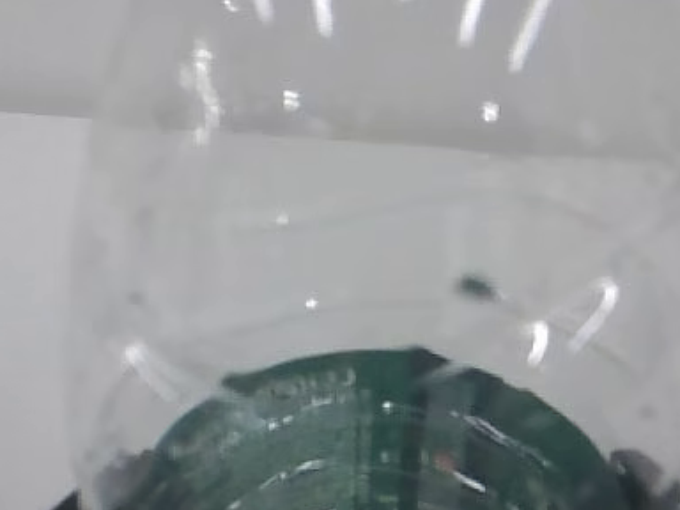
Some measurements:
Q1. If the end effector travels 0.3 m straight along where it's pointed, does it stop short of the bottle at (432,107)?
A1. Nope

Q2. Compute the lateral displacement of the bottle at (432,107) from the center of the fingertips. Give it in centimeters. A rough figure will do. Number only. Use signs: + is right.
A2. +3

